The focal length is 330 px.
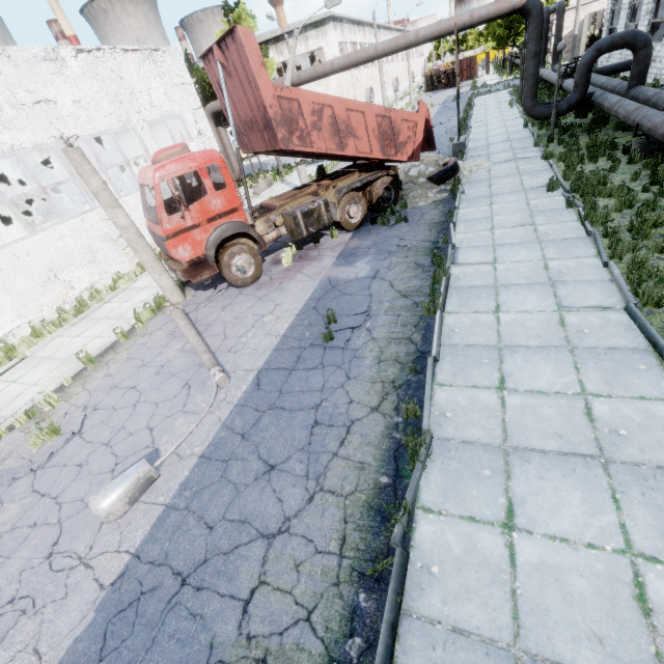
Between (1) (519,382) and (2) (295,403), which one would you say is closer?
(1) (519,382)

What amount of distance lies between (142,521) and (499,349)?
6083mm

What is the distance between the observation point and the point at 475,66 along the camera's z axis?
53.8m

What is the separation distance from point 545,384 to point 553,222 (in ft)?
19.5

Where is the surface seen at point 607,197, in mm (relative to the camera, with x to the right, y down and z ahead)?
(7493, -3655, 9031)

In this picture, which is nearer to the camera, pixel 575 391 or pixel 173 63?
pixel 575 391

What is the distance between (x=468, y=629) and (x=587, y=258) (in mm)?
7216

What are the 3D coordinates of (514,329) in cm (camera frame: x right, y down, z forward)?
(324, -5, 591)

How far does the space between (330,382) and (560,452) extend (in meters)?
3.47

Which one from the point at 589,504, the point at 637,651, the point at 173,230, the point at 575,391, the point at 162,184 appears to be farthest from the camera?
the point at 162,184

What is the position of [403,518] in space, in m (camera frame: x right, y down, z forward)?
(0.80, 2.10, 3.74)

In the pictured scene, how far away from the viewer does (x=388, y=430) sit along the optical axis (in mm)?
4891

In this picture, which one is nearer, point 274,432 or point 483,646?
point 483,646

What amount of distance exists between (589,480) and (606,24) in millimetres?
38964

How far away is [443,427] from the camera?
15.4 feet

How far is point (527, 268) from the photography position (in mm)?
7332

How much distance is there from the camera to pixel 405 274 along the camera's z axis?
848 cm

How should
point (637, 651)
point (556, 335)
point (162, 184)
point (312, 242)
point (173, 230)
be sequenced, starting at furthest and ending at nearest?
1. point (162, 184)
2. point (312, 242)
3. point (173, 230)
4. point (556, 335)
5. point (637, 651)

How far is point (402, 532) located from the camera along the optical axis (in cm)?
368

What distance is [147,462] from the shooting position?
512 centimetres

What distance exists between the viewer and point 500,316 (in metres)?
6.27

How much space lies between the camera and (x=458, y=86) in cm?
1540

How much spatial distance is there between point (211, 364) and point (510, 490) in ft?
18.4
